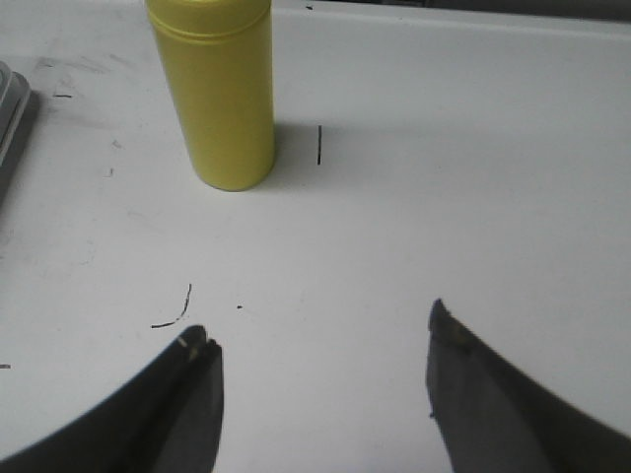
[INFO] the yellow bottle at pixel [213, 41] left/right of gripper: Left.
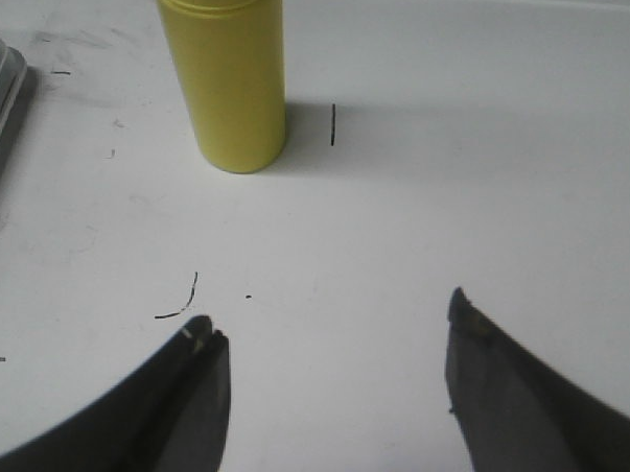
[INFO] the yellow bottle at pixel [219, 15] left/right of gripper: Left.
